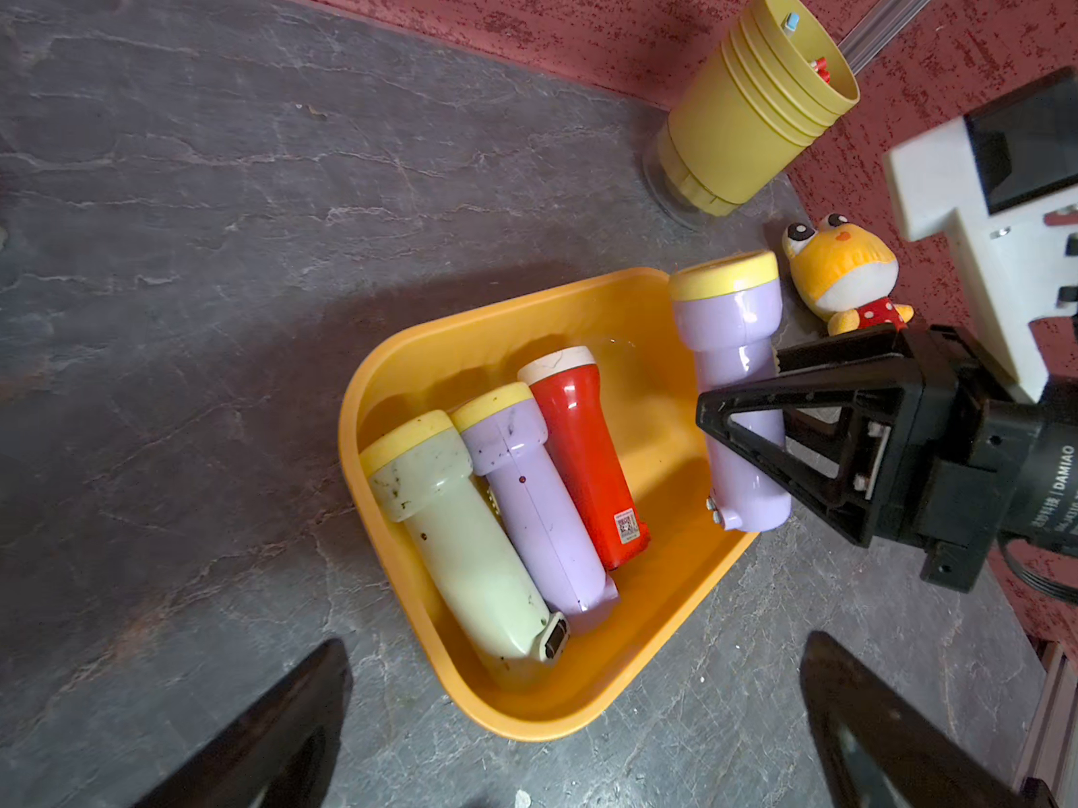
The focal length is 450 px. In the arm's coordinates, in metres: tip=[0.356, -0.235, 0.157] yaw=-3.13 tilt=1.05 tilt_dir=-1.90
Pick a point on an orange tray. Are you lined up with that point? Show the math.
Orange tray: at (527, 713)
Spot straight below the gripper: (458, 659)
Gap right in the image ≈ 0.032 m
Gap up in the image ≈ -0.016 m
Image right, in the arm's axes = (cos(yaw), sin(yaw)) = (cos(-3.13), sin(-3.13)) = (-1.000, -0.012)
Image up, in the arm's axes = (-sin(yaw), cos(yaw)) = (0.012, -1.000)
Move = gap right × image right + gap up × image up = 0.032 × (-1.000, -0.012) + (-0.016) × (0.012, -1.000) = (-0.032, 0.016) m
Target = tip + move = (0.356, -0.235) + (-0.032, 0.016) = (0.324, -0.219) m
Distance to move = √((-0.032)² + 0.016²) = 0.036 m
Lined up (within 0.02 m)? 0.036 ≥ 0.02, so no
